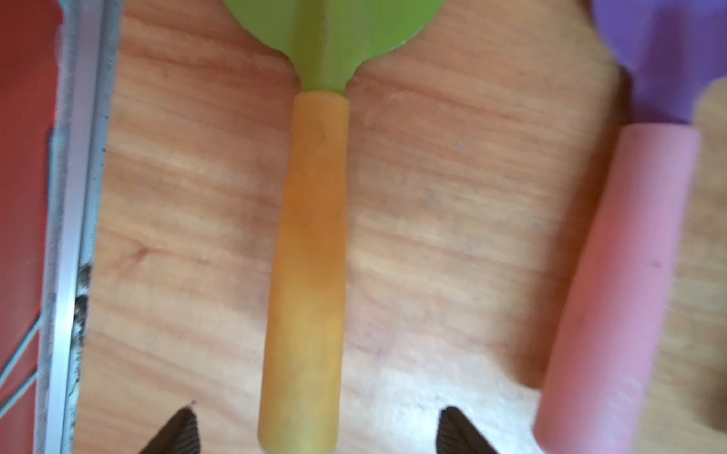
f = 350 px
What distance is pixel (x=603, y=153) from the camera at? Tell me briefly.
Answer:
128 mm, roughly.
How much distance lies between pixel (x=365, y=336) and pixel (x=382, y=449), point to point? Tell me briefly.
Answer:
About 50 mm, straight-line.
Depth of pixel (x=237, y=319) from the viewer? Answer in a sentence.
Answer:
That's 134 mm.
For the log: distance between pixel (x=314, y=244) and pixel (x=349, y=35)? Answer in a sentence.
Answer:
I'd say 58 mm.
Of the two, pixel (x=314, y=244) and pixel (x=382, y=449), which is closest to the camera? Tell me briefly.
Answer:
Going with pixel (x=314, y=244).
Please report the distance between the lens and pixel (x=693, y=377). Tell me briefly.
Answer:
Roughly 151 mm from the viewpoint.
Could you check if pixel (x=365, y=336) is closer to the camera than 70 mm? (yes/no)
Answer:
no
